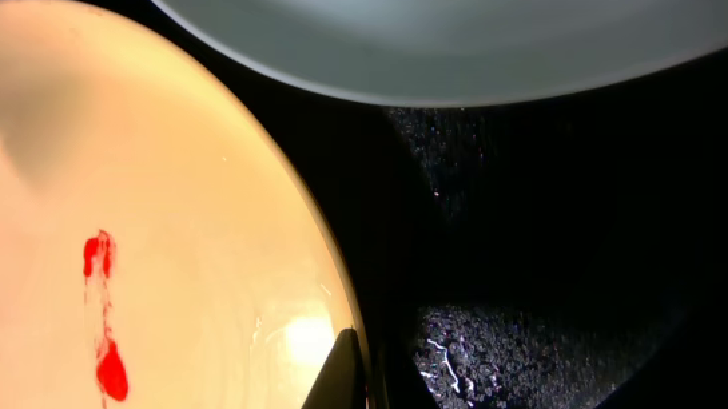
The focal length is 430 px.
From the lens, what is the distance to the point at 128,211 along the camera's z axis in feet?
0.354

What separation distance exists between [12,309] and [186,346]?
0.200 ft

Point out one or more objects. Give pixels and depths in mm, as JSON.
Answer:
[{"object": "yellow plate", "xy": [135, 233], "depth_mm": 108}]

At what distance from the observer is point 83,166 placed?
11.0cm

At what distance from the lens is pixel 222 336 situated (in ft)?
0.342

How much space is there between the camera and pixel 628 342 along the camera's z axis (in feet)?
0.298

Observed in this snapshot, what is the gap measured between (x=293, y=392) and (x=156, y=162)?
0.064 m

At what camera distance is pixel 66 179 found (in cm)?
11.3

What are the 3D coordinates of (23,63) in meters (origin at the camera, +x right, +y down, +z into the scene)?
(-0.086, -0.036, 0.107)

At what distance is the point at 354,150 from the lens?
0.099 metres

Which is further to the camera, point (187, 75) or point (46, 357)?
point (46, 357)

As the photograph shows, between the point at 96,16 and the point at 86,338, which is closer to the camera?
the point at 96,16

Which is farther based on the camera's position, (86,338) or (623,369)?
(86,338)

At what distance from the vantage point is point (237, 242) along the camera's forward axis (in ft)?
0.329

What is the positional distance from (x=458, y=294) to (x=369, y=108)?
0.152ft

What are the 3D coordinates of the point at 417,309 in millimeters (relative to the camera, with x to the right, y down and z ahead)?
(13, 25, 102)

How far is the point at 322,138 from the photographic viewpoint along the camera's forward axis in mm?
101
